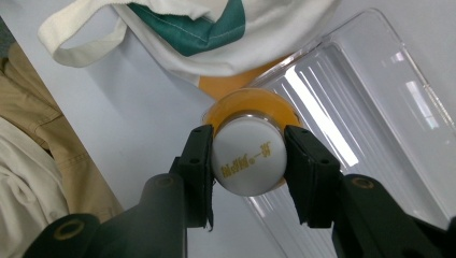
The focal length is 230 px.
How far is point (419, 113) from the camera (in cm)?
23.7
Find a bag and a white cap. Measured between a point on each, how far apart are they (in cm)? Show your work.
Bag: pixel (208, 38), depth ≈ 16.8 cm
White cap: pixel (248, 153), depth ≈ 8.8 cm
Offset across the image ≈ 7.8 cm
Depth offset = 16.8 - 8.8 = 8.0 cm
Distance = √(offset across the image² + depth offset²) = √(7.8² + 8.0²) = 11.2 cm
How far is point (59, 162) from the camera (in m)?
0.35
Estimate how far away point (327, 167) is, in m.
0.07
